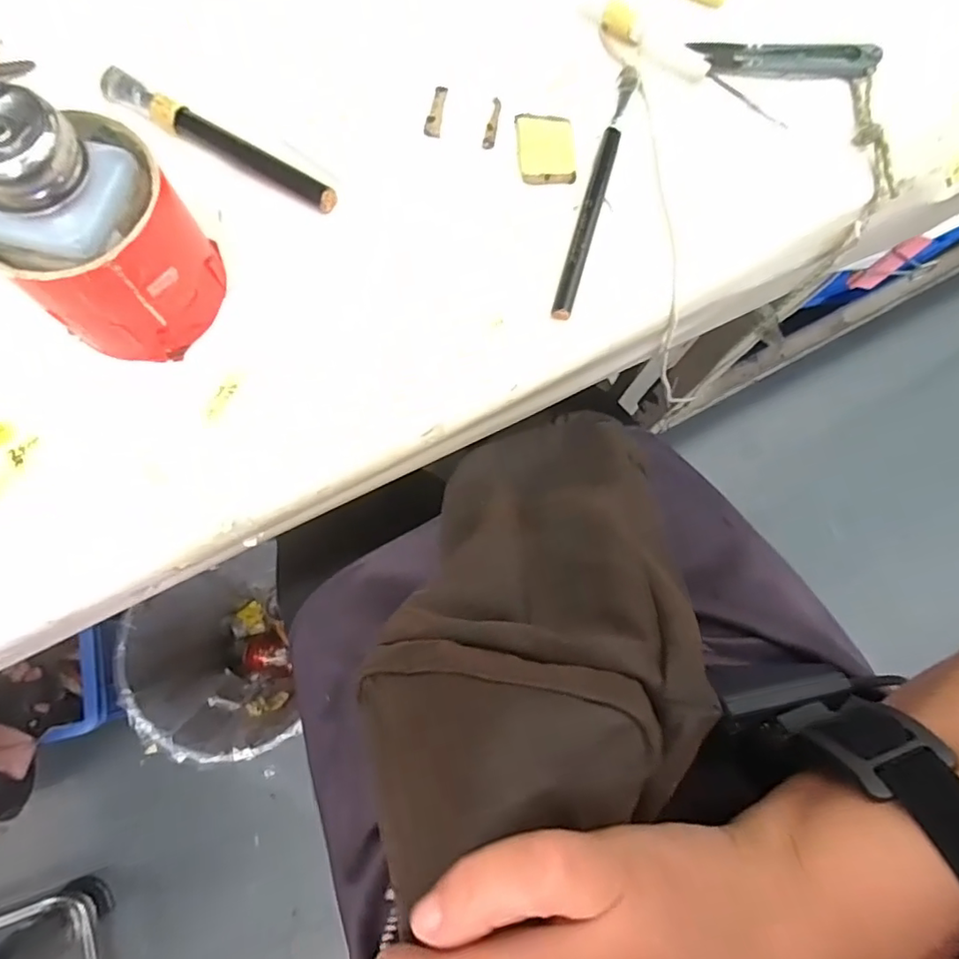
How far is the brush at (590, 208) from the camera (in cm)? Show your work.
Opposite edges: (632, 66), (558, 319)
Actual size parallel to the image plane: about 13.8 cm
Apparent size = sqrt((632 - 558)^2 + (319 - 66)^2) = 264 px
Focal length: about 570 px
Depth = focal length * actual size / apparent size = 570 * 13.8 / 264 = 29.8 cm
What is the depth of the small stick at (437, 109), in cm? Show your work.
Opposite edges: (439, 86), (431, 138)
Actual size parallel to the image plane: about 2.8 cm
Apparent size = sqrt((439 - 431)^2 + (138 - 86)^2) = 53 px
Depth = focal length * actual size / apparent size = 570 * 2.8 / 53 = 30.1 cm
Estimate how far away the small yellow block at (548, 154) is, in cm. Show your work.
Opposite edges: (544, 116), (544, 185)
Actual size parallel to the image plane: about 3.7 cm
Apparent size = 185 - 116 = 69 px
Depth = focal length * actual size / apparent size = 570 * 3.7 / 69 = 30.6 cm
